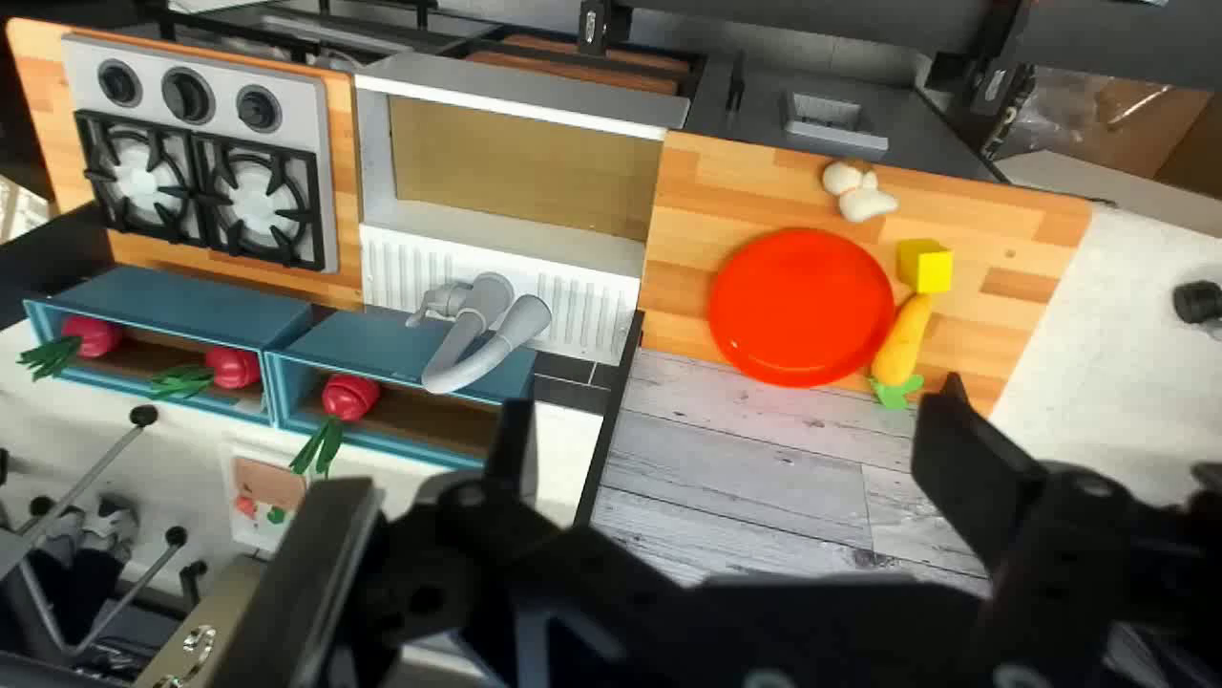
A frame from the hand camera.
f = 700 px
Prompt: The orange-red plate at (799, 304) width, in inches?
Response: Close to 7.3 in.

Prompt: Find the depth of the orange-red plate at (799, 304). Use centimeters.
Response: The orange-red plate at (799, 304) sits about 73.3 cm away.

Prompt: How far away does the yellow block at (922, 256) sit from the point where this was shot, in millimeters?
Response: That's 664 mm.

